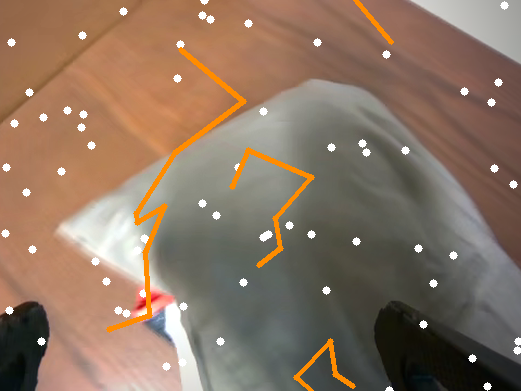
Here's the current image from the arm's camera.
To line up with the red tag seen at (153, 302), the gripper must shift left.
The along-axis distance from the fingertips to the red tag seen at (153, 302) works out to 171 mm.
